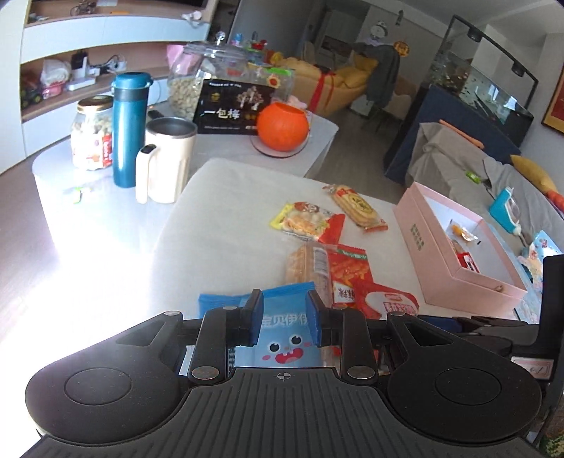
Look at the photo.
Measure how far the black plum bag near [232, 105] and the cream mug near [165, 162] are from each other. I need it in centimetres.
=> I get 40.3 cm.
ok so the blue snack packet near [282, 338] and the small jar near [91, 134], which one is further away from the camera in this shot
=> The small jar, it's more distant.
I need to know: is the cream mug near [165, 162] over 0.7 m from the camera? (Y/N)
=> N.
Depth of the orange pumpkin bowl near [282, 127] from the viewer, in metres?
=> Approximately 0.672 m.
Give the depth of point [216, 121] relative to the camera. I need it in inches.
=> About 27.2 in.
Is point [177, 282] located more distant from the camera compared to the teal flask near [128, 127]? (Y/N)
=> N.
